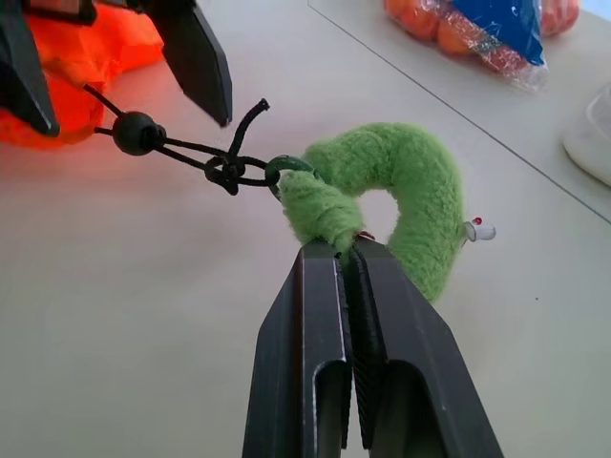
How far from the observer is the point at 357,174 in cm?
11.8

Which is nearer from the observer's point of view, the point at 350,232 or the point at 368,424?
the point at 368,424

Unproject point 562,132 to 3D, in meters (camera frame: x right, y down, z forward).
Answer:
(0.209, -0.077, 0.297)

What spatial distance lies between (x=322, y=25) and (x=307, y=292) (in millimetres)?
364

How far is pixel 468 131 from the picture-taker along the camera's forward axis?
284 mm

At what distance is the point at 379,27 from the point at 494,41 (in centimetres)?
11.2

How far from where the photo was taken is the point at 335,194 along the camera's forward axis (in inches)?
4.10

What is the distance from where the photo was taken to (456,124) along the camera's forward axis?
288mm

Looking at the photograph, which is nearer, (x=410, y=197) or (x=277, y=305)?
(x=277, y=305)

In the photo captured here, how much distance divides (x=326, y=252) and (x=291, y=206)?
0.024 m

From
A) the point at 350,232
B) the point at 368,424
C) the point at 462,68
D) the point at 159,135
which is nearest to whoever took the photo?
the point at 368,424

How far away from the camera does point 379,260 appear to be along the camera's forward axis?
7.8 centimetres

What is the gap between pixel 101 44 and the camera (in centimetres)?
21.6

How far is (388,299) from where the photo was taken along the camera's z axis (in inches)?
2.64

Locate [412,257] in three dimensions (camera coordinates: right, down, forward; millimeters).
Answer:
(32, 8, 107)

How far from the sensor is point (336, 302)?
2.61 inches

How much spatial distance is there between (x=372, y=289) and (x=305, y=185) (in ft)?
0.144

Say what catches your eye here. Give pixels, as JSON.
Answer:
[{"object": "fuzzy green ring", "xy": [400, 191]}]
